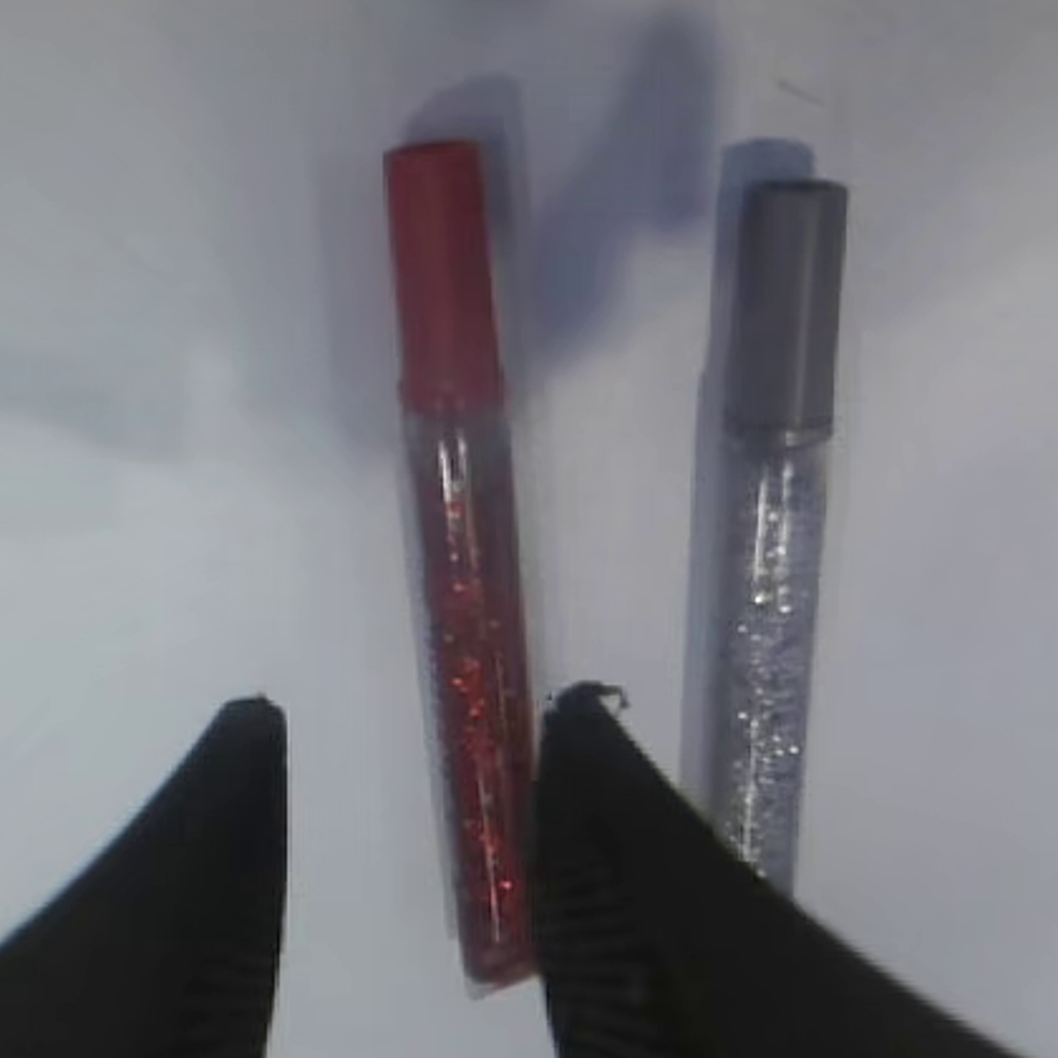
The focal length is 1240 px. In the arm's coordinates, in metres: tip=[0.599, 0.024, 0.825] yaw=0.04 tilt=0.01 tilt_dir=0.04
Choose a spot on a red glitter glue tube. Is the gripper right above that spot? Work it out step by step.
Red glitter glue tube: pixel (454, 409)
Where the gripper would land: (405, 547)
Offset right in the picture ≈ 0.007 m
Offset up in the picture ≈ 0.022 m
Picture right, in the arm's axes = (cos(yaw), sin(yaw)) = (cos(0.04), sin(0.04)) = (0.999, 0.040)
Picture up, in the arm's axes = (-sin(yaw), cos(yaw)) = (-0.040, 0.999)
Move = offset right × picture right + offset up × picture up = 0.007 × (0.999, 0.040) + 0.022 × (-0.040, 0.999) = (0.006, 0.022) m
Goal = tip + move = (0.599, 0.024) + (0.006, 0.022) = (0.605, 0.046) m
Distance to move = √(0.006² + 0.022²) = 0.023 m
Lined up (within 0.02 m)? 0.023 ≥ 0.02, so no
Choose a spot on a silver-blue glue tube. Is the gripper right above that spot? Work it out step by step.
Silver-blue glue tube: pixel (789, 245)
Where the gripper would land: (405, 547)
Offset right in the picture ≈ 0.048 m
Offset up in the picture ≈ 0.042 m
Picture right, in the arm's axes = (cos(yaw), sin(yaw)) = (cos(0.04), sin(0.04)) = (0.999, 0.040)
Picture up, in the arm's axes = (-sin(yaw), cos(yaw)) = (-0.040, 0.999)
Move = offset right × picture right + offset up × picture up = 0.048 × (0.999, 0.040) + 0.042 × (-0.040, 0.999) = (0.046, 0.044) m
Goal = tip + move = (0.599, 0.024) + (0.046, 0.044) = (0.645, 0.068) m
Distance to move = √(0.046² + 0.044²) = 0.064 m
Lined up (within 0.02 m)? 0.064 ≥ 0.02, so no
